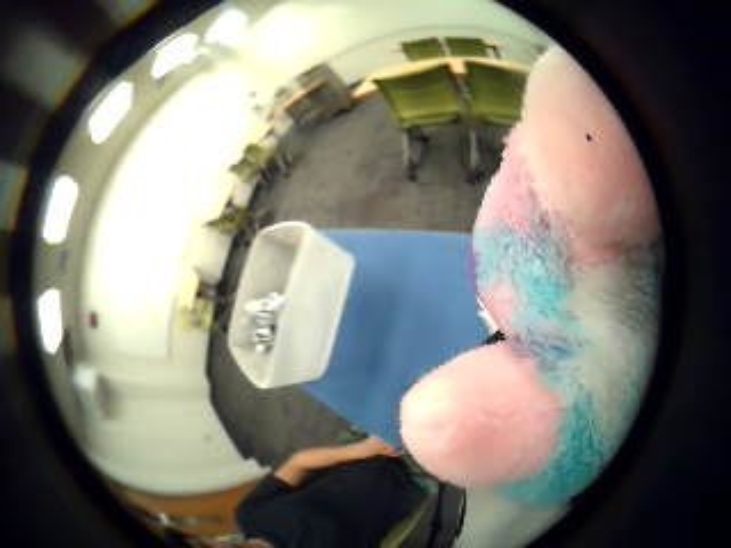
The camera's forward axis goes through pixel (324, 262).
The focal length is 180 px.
From the viewpoint of this photo, the spot at [366, 421] is twenty-nine centimetres away.
From the viewpoint of this photo, the spot at [352, 348] is thirty-eight centimetres away.
From the viewpoint of this photo, the spot at [460, 236] is thirty-two centimetres away.
From the viewpoint of this photo, the spot at [398, 261] is thirty-nine centimetres away.
